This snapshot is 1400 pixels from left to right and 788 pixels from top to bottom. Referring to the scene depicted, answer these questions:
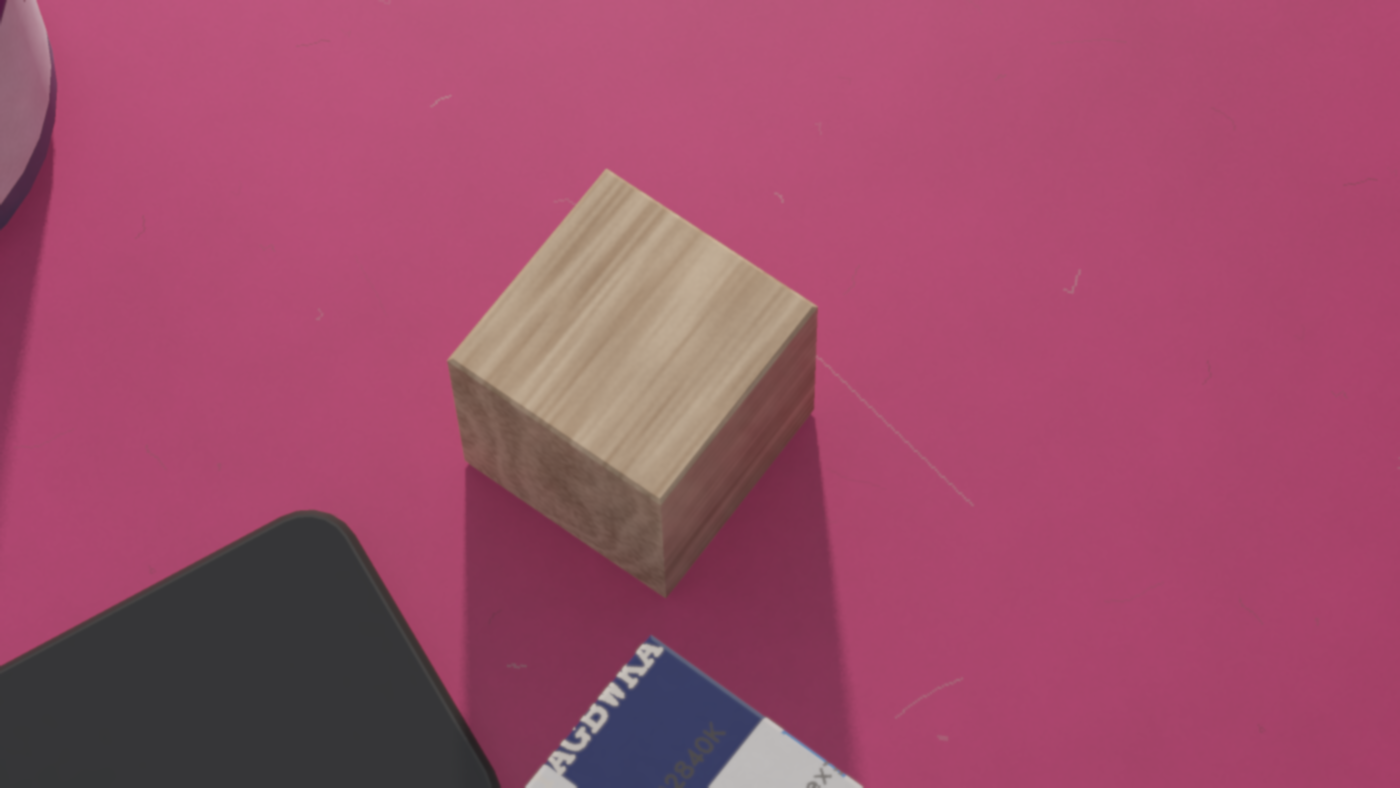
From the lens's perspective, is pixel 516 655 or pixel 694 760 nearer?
pixel 694 760

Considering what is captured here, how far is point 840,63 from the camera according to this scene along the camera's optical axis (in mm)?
708

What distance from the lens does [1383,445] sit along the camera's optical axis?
0.68 metres

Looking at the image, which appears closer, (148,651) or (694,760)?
(694,760)

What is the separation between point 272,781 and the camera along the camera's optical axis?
646 millimetres

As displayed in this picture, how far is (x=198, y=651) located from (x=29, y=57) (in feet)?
0.35

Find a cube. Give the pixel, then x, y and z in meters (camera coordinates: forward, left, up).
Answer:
(635,381), at (0.635, 0.011, 0.002)

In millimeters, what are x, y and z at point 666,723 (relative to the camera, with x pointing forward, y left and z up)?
(617, 5, -52)

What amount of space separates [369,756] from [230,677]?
0.091 feet

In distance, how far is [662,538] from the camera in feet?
2.10

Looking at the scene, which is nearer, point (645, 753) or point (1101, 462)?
point (645, 753)

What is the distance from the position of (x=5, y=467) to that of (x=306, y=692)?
71 millimetres

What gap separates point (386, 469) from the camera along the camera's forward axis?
0.68 metres

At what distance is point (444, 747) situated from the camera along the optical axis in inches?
25.50

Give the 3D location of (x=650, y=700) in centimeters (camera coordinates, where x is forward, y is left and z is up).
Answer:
(61.9, 0.8, -4.9)

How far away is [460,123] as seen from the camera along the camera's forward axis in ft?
2.31

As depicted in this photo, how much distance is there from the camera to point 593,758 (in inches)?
24.21

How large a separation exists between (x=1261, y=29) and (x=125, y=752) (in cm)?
24.2
